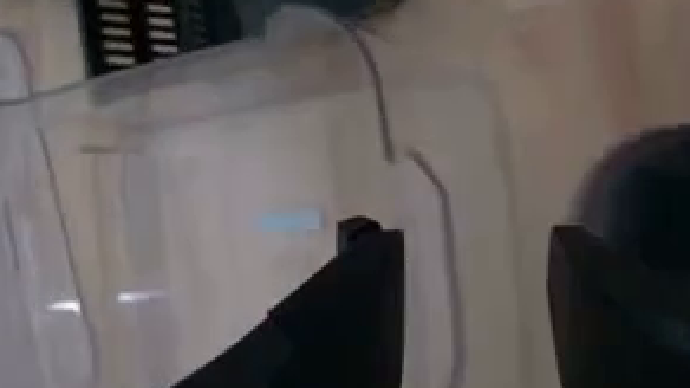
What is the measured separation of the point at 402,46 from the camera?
32.2cm

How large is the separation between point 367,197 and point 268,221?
56 mm

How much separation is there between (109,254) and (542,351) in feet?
0.80

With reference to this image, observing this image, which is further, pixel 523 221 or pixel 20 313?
pixel 20 313

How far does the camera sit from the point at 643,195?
0.16 m

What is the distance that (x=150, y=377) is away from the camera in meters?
0.41

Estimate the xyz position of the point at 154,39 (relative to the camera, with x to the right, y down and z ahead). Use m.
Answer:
(-0.091, -0.075, 0.374)

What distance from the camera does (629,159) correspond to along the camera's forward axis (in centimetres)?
16.8

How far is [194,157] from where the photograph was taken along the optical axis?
0.39 m

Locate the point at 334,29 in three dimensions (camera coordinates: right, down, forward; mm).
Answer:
(-4, -73, 339)

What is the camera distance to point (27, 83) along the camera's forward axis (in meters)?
0.46

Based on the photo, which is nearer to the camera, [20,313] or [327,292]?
[327,292]

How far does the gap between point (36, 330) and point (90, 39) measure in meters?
0.19

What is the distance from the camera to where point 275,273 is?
36.5cm

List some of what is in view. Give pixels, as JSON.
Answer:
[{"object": "clear basket", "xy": [180, 270]}]

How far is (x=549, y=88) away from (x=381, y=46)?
78 millimetres

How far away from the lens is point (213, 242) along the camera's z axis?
385mm
